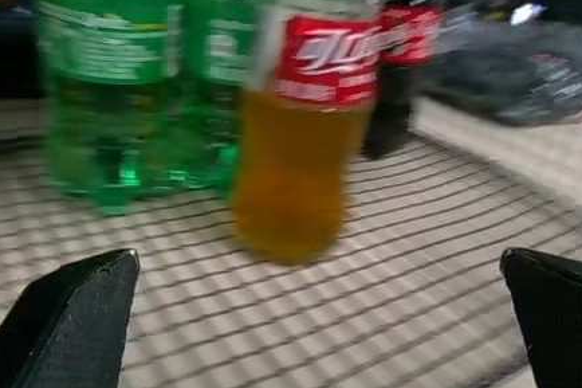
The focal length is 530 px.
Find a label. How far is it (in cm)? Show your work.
Location: (326, 67)
Edges: (280, 57), (374, 65)
Apparent span = sqrt((374 - 280)^2 + (65 - 57)^2) = 94 px
Real span ≈ 3.7 cm
Distance = focal length * real span / apparent span = 530 * 3.7 / 94 = 20.9 cm
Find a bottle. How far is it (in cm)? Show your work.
Location: (309, 93)
Edges: (248, 69), (375, 94)
Apparent span = sqrt((375 - 248)^2 + (94 - 69)^2) = 129 px
Real span ≈ 5.4 cm
Distance = focal length * real span / apparent span = 530 * 5.4 / 129 = 22.2 cm
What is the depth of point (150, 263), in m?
0.228
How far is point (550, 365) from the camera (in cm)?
8.5
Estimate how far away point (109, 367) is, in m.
0.086
